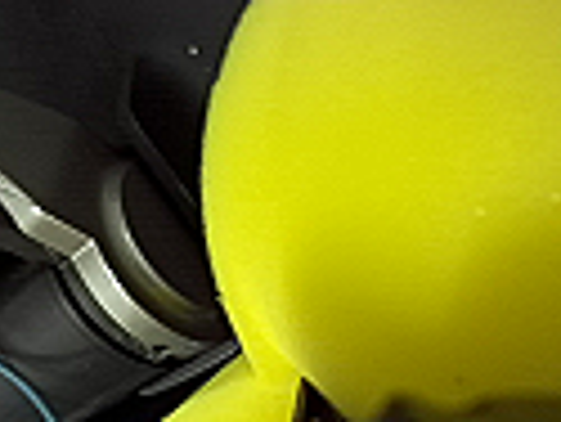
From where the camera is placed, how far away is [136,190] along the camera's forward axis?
0.686 feet

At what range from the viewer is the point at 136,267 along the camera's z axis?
183mm

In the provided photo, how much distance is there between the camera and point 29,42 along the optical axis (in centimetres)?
30.9

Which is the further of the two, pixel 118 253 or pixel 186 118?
pixel 186 118

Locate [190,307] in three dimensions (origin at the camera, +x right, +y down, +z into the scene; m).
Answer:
(-0.045, 0.048, 0.194)

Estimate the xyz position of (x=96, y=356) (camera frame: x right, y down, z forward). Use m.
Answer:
(-0.093, 0.074, 0.196)

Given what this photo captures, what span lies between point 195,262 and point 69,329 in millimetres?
69

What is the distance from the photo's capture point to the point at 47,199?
0.554ft

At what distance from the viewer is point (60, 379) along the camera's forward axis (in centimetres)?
20.3

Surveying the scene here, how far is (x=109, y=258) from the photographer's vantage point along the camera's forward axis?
0.585 feet

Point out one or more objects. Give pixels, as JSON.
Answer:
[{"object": "sponge", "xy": [437, 204]}]

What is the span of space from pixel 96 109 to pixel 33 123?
4.14 inches

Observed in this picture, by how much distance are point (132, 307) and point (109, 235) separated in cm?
3.5

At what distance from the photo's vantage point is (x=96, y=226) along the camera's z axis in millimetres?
180

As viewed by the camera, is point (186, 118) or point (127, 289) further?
point (186, 118)

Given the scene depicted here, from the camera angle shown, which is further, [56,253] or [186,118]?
[186,118]

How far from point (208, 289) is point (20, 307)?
95mm

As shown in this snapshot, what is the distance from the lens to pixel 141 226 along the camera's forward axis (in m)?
0.196
